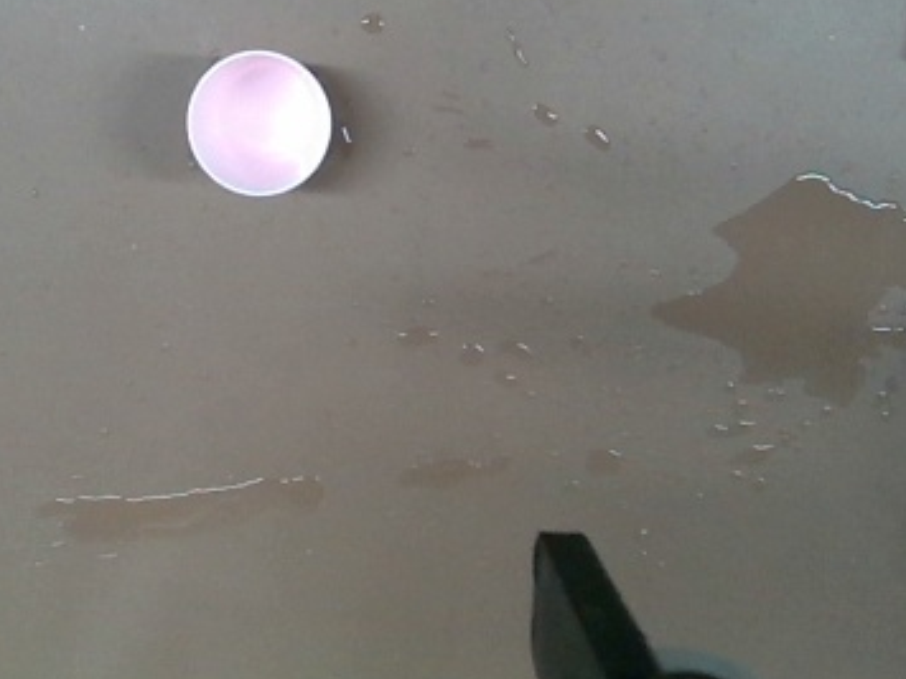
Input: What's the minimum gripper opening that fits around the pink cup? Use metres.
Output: 0.082 metres.
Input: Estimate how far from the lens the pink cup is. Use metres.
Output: 0.575 metres.
